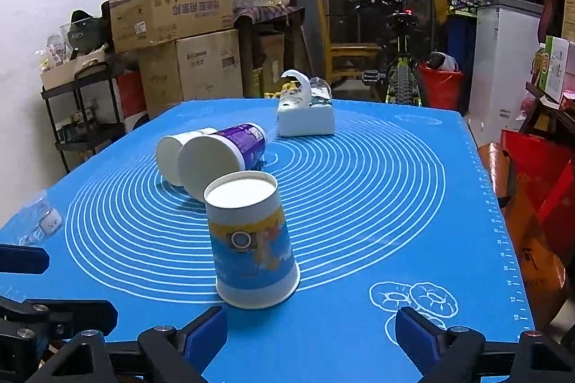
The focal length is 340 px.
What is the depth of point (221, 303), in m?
0.254
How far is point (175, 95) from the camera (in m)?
1.149
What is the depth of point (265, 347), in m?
0.220
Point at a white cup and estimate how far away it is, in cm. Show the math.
Position in the image: (258, 271)
Opposite edges: (243, 171), (261, 308)
Apparent size = √((261 - 243)² + (308 - 171)²) = 138 px
Actual size ≈ 10.2 cm
Distance from the camera = focal length · actual size / apparent size = 340 · 10.2 / 138 = 25.1 cm
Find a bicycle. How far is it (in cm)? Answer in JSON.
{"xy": [399, 78], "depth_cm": 89.0}
